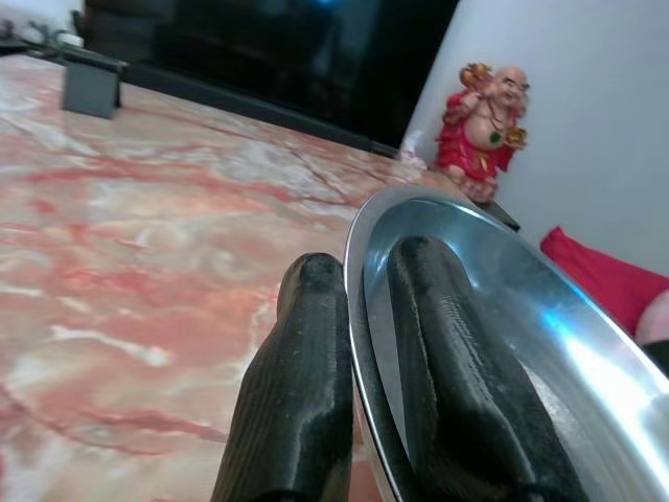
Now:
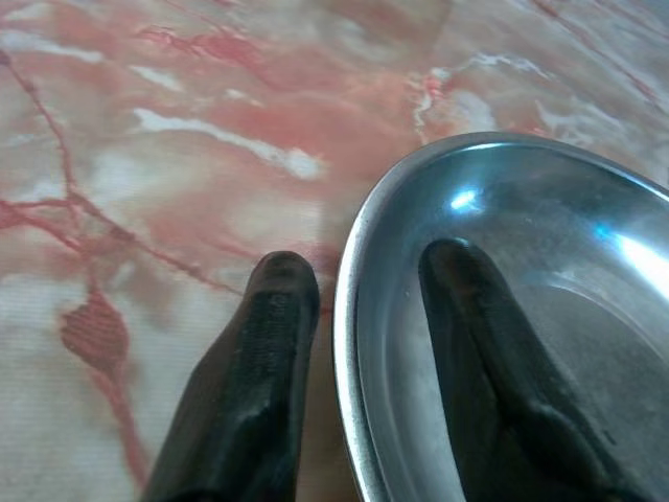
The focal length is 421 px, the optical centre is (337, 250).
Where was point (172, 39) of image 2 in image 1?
[92, 276]
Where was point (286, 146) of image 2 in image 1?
[149, 345]
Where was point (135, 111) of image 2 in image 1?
[52, 327]
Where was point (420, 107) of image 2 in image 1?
[259, 312]
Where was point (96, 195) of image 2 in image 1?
[10, 382]
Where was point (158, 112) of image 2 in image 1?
[67, 327]
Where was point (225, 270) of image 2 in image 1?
[80, 428]
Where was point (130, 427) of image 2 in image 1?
out of view
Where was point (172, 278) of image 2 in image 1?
[43, 434]
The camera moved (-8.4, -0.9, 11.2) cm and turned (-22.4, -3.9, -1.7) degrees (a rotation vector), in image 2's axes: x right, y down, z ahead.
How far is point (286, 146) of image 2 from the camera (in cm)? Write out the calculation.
Same point in image 1: (149, 345)
Lens distortion: small
With the camera's turn undone = (149, 345) rotated by (22.4, 3.9, 1.7) degrees = (184, 173)
Parallax in x = 184 − 286 = -102 px
Pixels from centre = 184 − 337 = -153 px
Depth = (focal length × move right − pixels from centre × move ahead) ÷ parallax = (421 × (-8.4) − (-153) × 11.2) ÷ (-102) = (-3536.4 − (-1713.6)) ÷ (-102) = -1822.8 ÷ (-102) = 17.9 cm
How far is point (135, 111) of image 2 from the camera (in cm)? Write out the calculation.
Same point in image 1: (52, 327)
Lens distortion: small
With the camera's turn undone = (52, 327) rotated by (22.4, 3.9, 1.7) degrees = (90, 153)
Parallax in x = 90 − 135 = -45 px
Pixels from centre = 90 − 337 = -247 px
Depth = (focal length × move right − pixels from centre × move ahead) ÷ parallax = (421 × (-8.4) − (-247) × 11.2) ÷ (-45) = (-3536.4 − (-2766.4)) ÷ (-45) = -770 ÷ (-45) = 17.1 cm
